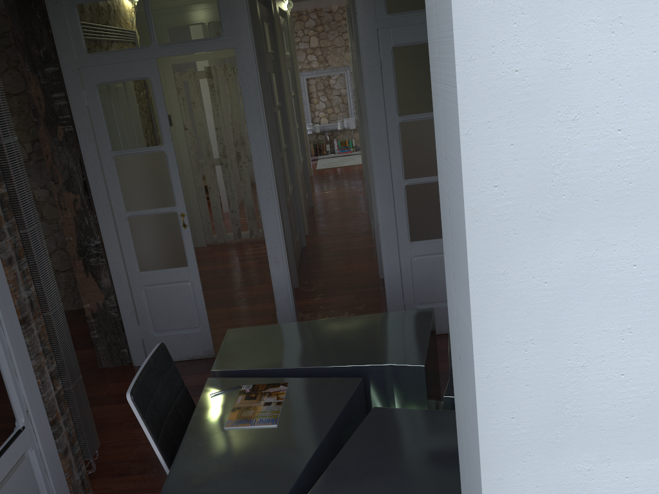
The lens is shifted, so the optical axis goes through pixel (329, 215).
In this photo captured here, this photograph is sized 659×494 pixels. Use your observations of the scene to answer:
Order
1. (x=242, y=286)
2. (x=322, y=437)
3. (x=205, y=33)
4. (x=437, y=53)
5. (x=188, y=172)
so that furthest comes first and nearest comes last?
(x=188, y=172)
(x=242, y=286)
(x=205, y=33)
(x=322, y=437)
(x=437, y=53)

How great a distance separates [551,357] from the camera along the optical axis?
1022 mm

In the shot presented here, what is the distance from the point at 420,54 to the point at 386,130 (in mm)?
527

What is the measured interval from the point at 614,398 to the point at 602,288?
222mm

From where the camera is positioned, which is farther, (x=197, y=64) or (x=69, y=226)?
(x=197, y=64)

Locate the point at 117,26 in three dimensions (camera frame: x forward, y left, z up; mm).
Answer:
(3649, 1358, 1212)

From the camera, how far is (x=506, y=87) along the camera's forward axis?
896 millimetres

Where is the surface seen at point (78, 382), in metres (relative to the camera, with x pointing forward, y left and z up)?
(2.79, 1.23, -0.82)

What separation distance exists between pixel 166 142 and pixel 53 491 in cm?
216

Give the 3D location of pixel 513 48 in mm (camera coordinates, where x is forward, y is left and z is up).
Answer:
(879, -284, 257)

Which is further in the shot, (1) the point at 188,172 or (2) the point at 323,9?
(2) the point at 323,9

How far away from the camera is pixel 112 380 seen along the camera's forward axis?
13.6 feet

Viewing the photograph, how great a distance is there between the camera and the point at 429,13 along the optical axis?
835 mm

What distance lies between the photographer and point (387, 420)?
2233 millimetres

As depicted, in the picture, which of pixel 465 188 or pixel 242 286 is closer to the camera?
pixel 465 188

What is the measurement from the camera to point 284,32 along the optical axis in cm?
750

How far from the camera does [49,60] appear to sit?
372 centimetres

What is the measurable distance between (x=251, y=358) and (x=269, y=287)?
2.65 m

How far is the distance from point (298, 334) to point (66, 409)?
3.84ft

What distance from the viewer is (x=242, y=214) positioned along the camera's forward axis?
8309mm

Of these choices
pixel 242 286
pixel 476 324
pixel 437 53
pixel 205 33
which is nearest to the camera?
pixel 437 53

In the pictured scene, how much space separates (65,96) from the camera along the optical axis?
3781mm

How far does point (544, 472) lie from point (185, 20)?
3.35 meters
